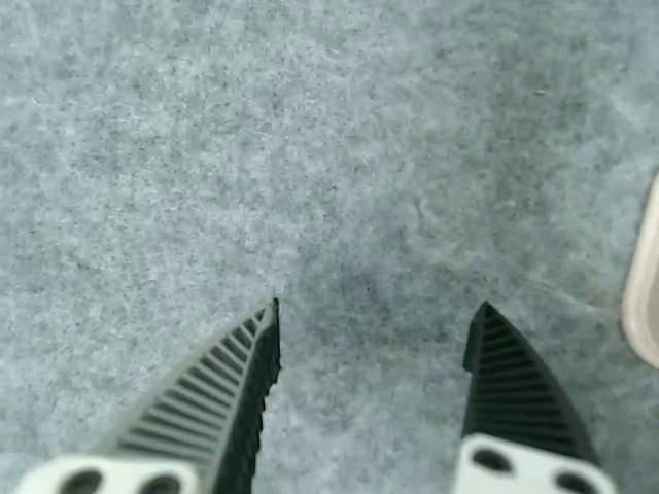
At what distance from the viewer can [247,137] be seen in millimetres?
148

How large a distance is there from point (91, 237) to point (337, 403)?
95mm

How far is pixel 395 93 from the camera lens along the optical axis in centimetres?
14.7

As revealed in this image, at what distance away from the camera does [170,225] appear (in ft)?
0.488

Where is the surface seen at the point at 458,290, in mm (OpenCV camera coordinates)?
(41, 12, 146)

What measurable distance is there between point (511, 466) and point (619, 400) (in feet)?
0.322

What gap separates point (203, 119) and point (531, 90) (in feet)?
0.341

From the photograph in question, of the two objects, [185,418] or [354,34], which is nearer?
[185,418]

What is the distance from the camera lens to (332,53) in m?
0.148

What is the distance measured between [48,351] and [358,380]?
0.327 ft

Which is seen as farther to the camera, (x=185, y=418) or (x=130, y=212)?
(x=130, y=212)

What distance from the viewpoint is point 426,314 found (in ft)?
0.479

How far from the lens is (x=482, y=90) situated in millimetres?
147

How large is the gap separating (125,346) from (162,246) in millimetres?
34

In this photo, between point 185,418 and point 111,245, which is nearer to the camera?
point 185,418

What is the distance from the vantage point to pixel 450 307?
0.478 feet

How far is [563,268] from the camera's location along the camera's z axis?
0.145 m

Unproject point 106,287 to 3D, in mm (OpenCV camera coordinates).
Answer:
(-71, 12, 149)

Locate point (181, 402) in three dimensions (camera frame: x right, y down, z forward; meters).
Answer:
(-0.028, 0.030, 0.091)

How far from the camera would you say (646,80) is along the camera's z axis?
0.144 meters

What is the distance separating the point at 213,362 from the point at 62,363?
0.077m
